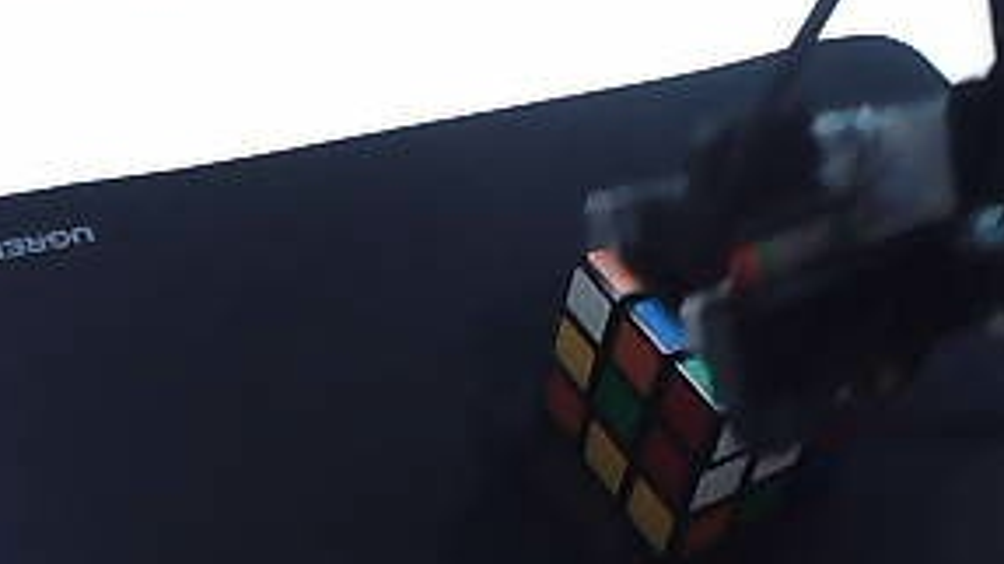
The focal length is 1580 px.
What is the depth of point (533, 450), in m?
0.410
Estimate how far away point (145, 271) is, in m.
0.439
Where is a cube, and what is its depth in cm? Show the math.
Location: (631, 397)
Opposite edges: (561, 316), (743, 519)
Span in the image = √((743 - 561)² + (519 - 316)²) = 273 px
True span ≈ 6.6 cm
Depth = focal length · true span / span in the image = 1580 · 6.6 / 273 = 38.2 cm
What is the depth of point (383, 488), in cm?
39.4
